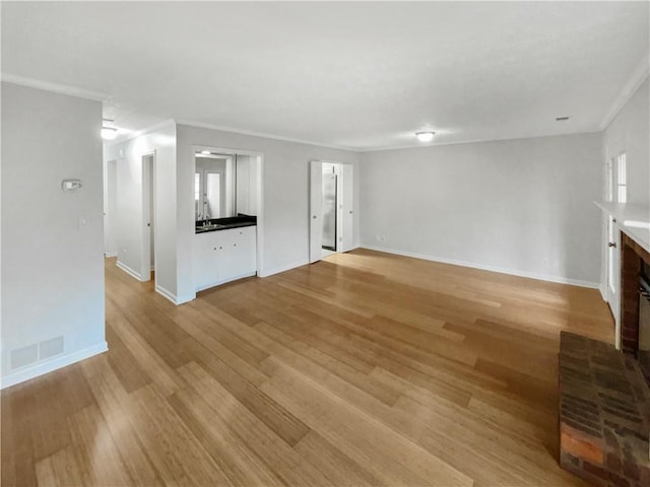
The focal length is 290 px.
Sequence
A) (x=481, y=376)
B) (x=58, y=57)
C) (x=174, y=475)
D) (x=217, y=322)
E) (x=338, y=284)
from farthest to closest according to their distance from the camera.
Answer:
(x=338, y=284)
(x=217, y=322)
(x=481, y=376)
(x=58, y=57)
(x=174, y=475)

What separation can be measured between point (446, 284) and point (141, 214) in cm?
532

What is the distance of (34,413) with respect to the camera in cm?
215

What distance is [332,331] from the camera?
338 centimetres

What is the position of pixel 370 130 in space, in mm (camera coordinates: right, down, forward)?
(729, -1826, 4746)

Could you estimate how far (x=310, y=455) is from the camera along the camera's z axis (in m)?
1.80

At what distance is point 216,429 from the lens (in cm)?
199

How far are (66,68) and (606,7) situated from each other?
3.54 meters

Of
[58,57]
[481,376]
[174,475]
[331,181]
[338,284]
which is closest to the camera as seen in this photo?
[174,475]

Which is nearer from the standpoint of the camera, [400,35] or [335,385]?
[400,35]

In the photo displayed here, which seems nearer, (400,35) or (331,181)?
(400,35)

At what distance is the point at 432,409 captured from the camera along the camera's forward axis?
218cm

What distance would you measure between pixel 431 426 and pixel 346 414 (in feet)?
1.91

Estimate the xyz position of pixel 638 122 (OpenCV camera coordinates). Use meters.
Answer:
(2.65, -1.03, 2.49)

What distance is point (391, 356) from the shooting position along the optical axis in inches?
113

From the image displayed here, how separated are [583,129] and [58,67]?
640 cm

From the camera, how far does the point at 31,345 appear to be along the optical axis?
101 inches

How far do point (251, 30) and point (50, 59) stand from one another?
5.15ft

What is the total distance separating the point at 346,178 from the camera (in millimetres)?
7289

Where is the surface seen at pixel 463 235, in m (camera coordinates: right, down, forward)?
(2.87, -0.16, 6.09)

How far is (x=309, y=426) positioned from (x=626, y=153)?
3.93 m

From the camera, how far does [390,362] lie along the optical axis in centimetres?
277
